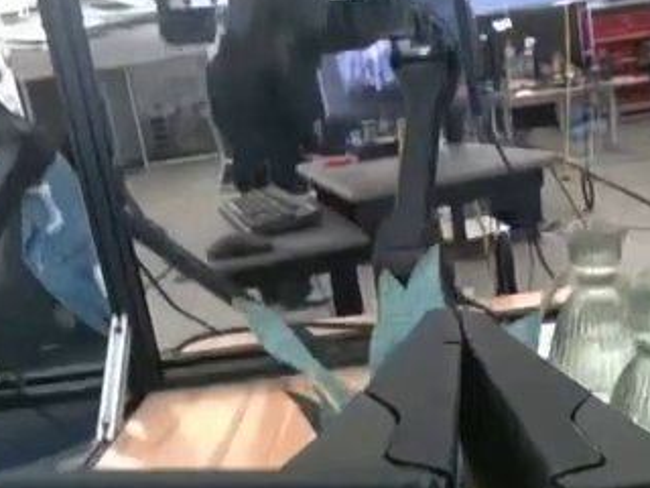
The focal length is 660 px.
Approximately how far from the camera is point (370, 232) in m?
1.23

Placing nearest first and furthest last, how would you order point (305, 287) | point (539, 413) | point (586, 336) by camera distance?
point (539, 413) → point (586, 336) → point (305, 287)

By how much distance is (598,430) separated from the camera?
0.06m

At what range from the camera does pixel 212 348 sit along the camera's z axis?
36.85 inches

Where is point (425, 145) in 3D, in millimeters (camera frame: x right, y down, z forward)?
(127, -123, 814)

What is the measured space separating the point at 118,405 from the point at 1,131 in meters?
0.41

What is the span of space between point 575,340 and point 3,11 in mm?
4450

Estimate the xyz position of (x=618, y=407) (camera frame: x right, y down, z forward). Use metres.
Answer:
(0.139, 0.077, 0.300)

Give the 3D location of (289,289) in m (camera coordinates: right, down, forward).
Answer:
(-0.060, 0.082, 1.207)

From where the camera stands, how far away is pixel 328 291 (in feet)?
4.05

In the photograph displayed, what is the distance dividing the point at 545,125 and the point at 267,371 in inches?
176.19

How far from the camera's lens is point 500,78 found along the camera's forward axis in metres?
4.78

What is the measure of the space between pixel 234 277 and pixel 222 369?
32.3cm

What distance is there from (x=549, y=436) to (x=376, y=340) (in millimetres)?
365

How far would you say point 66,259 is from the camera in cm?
186.7

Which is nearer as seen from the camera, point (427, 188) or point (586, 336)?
point (586, 336)

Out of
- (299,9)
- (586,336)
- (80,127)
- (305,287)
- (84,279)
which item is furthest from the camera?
(84,279)

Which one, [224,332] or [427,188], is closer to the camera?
[427,188]

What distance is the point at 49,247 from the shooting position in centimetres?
186.1

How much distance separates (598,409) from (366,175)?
4.470 feet

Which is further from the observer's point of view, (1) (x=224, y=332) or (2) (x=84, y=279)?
(2) (x=84, y=279)

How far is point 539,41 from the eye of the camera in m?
4.68

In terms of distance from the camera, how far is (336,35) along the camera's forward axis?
1.684ft
